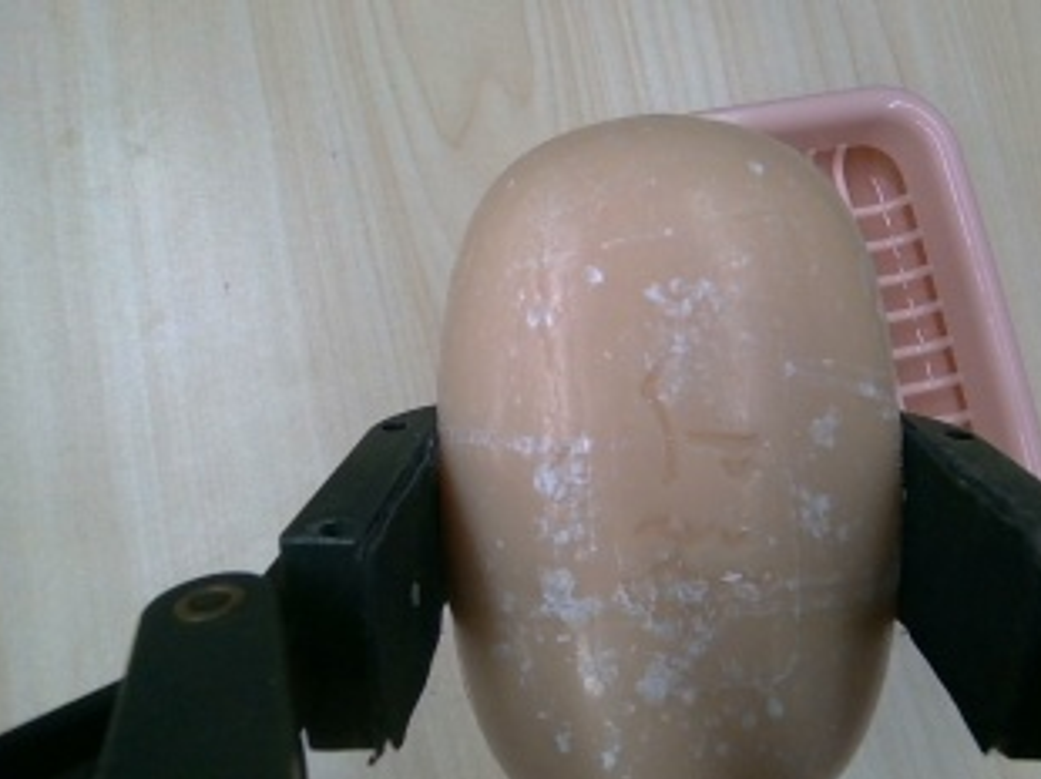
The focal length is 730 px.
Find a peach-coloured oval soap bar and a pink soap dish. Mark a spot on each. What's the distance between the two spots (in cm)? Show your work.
Peach-coloured oval soap bar: at (669, 428), depth ~ 6.9 cm
Pink soap dish: at (874, 135), depth ~ 18.2 cm
Difference in the image plane ~ 9.4 cm
Depth difference = 18.2 - 6.9 = 11.3 cm
Straight-line distance = sqrt(difference in the image plane**2 + depth difference**2) = sqrt(9.4**2 + 11.3**2) = 14.7 cm
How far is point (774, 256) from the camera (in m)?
0.071
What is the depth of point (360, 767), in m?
0.178
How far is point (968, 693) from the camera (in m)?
0.073
